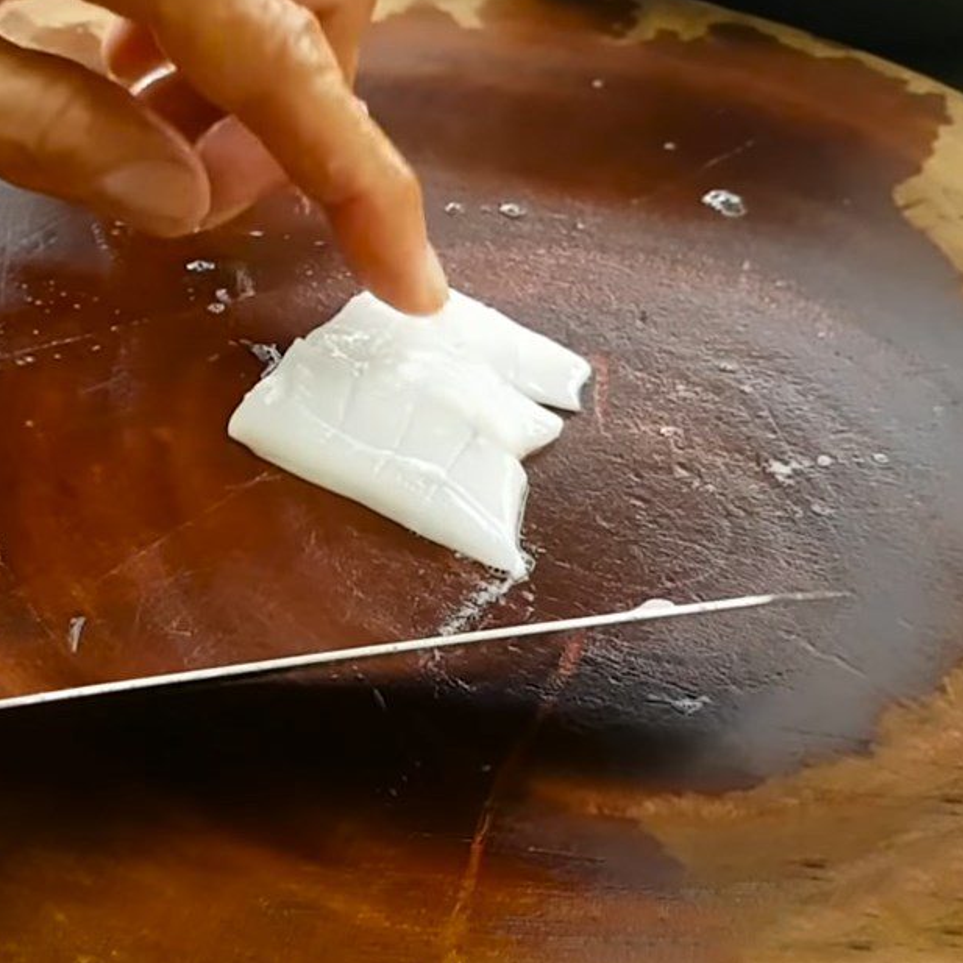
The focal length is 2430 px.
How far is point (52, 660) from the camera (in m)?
0.403
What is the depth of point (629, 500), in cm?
44.0
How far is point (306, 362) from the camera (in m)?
0.451
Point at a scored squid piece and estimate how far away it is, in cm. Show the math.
Position in the image: (420, 417)
Edge pixels: (248, 395), (557, 436)
Apparent span = sqrt((557 - 248)^2 + (436 - 395)^2) = 312 px
Actual span: about 5.7 cm
Depth = focal length * actual span / apparent span = 2430 * 5.7 / 312 = 44.4 cm
